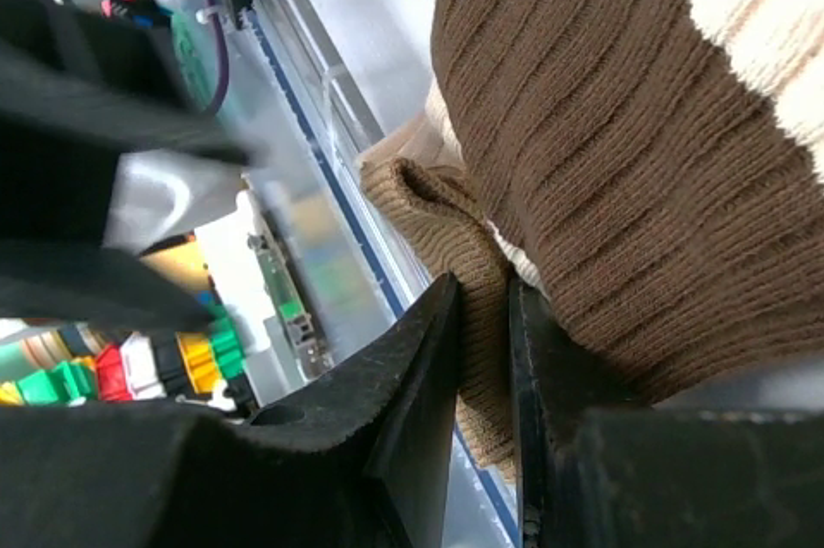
Q1. Do you know how far the fingertips are from the socks near <482, 311>?
A1. Roughly 1.2 cm.

